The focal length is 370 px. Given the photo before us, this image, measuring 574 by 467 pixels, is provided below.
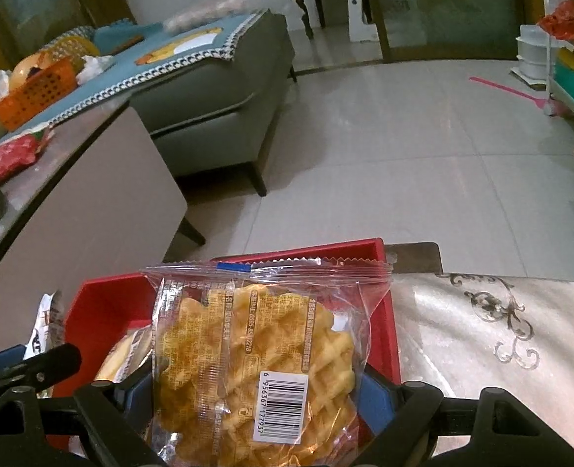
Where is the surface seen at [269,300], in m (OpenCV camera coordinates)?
(-0.006, 0.022, 0.122)

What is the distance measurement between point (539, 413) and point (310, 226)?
653 mm

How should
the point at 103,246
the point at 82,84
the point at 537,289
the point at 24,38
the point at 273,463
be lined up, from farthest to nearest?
the point at 24,38 → the point at 82,84 → the point at 103,246 → the point at 537,289 → the point at 273,463

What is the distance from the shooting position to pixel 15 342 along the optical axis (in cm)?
34.7

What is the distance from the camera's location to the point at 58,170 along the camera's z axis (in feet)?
1.47

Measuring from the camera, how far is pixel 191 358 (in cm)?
11.3

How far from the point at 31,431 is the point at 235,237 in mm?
806

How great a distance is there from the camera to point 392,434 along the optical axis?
0.216 feet

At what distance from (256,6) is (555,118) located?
3.224 feet

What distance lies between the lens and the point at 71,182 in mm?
474

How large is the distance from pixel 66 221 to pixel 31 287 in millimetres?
112

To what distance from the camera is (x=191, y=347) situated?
115 millimetres

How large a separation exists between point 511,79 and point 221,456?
1.56 meters

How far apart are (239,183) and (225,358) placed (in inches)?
36.78

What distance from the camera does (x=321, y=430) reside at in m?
0.11

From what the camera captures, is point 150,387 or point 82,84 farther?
point 82,84

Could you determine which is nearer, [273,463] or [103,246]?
[273,463]

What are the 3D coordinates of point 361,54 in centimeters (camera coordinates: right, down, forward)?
(38.1, -90.3, 166.4)

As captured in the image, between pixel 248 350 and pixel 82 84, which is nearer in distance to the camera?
pixel 248 350

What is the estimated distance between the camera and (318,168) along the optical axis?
0.97 metres

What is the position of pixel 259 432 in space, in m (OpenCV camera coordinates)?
(-0.008, 0.063, 0.105)

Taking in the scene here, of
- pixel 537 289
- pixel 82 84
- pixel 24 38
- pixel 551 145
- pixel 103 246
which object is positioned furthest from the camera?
pixel 24 38

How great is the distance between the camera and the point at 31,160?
50.5cm
